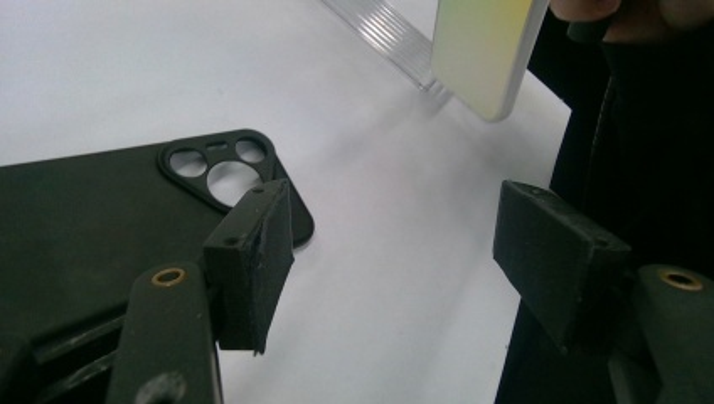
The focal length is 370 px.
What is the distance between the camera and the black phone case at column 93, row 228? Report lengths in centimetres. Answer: 15.1 cm.
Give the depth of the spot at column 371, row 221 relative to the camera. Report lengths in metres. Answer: 0.238 m.
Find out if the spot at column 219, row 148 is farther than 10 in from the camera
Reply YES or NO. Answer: NO.
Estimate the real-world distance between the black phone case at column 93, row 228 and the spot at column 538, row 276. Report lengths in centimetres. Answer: 16.6 cm.
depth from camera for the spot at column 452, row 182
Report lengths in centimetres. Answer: 29.9 cm.
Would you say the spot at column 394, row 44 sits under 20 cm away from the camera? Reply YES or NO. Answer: NO.
